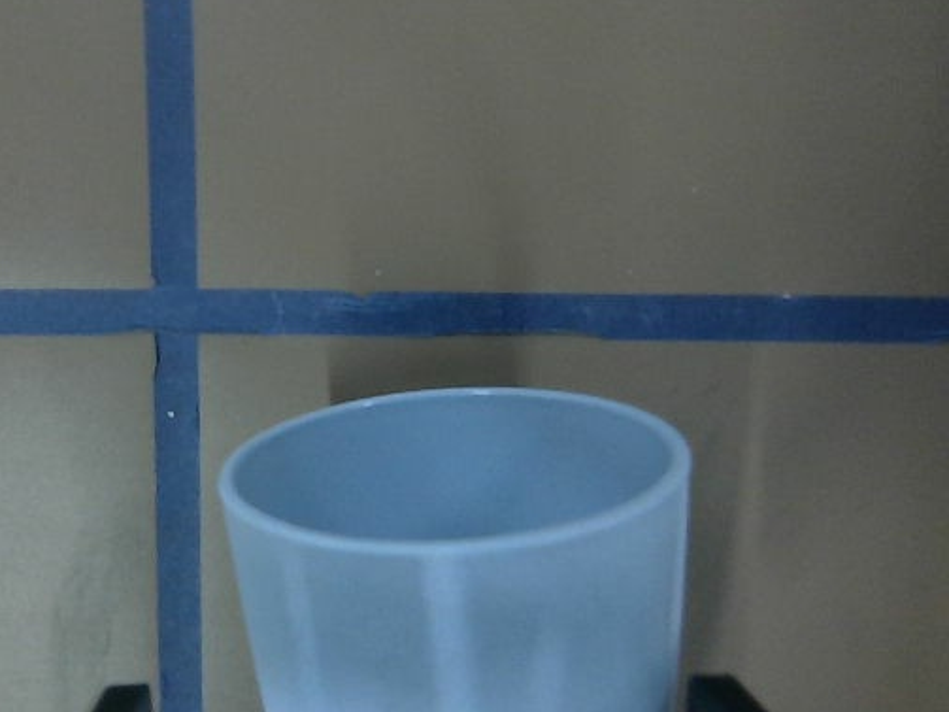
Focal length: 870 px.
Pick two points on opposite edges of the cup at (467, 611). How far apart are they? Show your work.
Real span ≈ 7.4 cm
Endpoints: (244, 611), (680, 611)
Span in pixels = 680 − 244 = 436 px
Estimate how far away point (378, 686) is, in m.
0.132
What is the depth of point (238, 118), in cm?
18.3
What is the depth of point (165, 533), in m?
0.198
